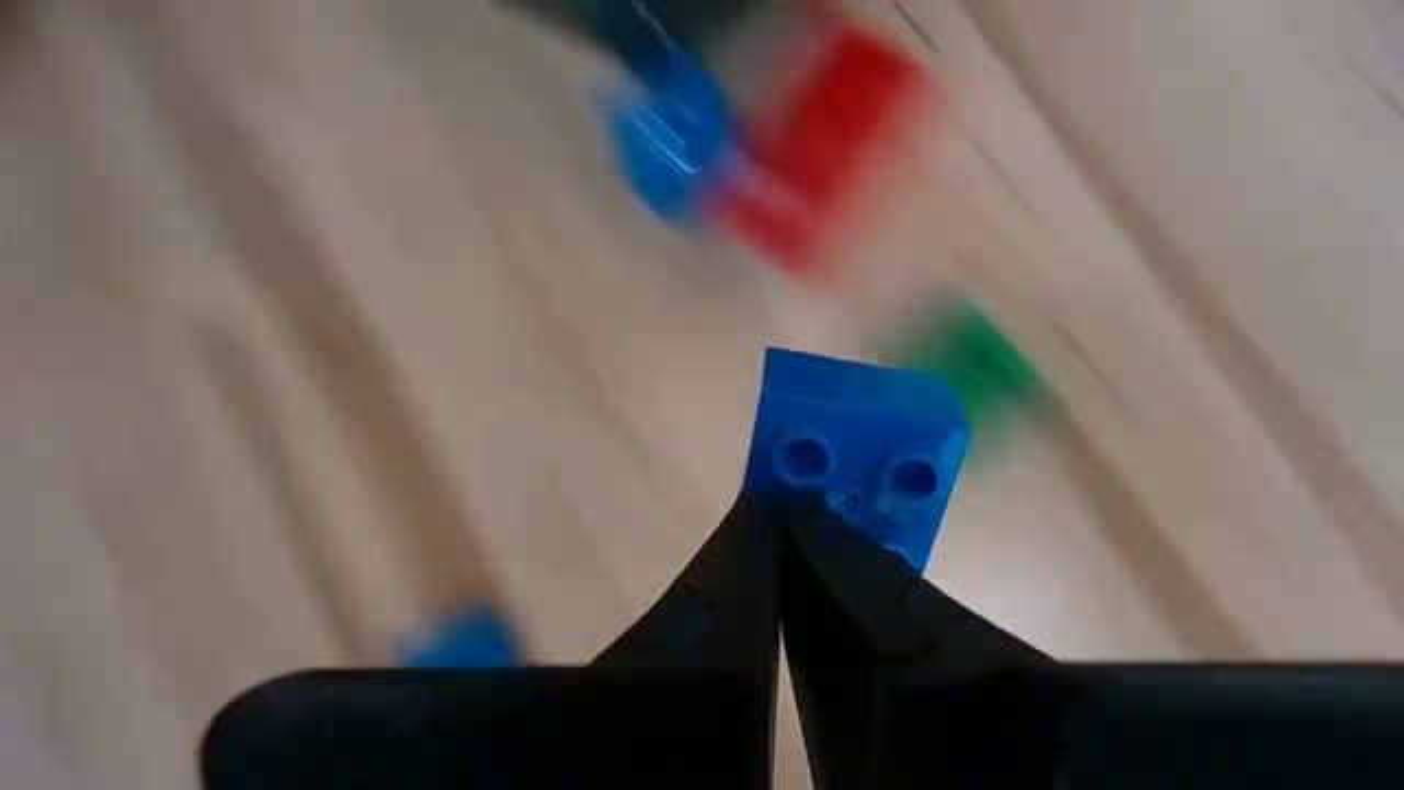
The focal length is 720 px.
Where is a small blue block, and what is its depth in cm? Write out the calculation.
Pixel: (858, 457)
Endpoints: (757, 416), (955, 482)
Apparent span = √((955 − 757)² + (482 − 416)²) = 209 px
Actual span ≈ 3.1 cm
Distance from the camera = focal length × actual span / apparent span = 720 × 3.1 / 209 = 10.7 cm
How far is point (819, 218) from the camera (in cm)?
20.6
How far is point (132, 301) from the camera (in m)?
0.319
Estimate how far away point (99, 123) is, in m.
0.324
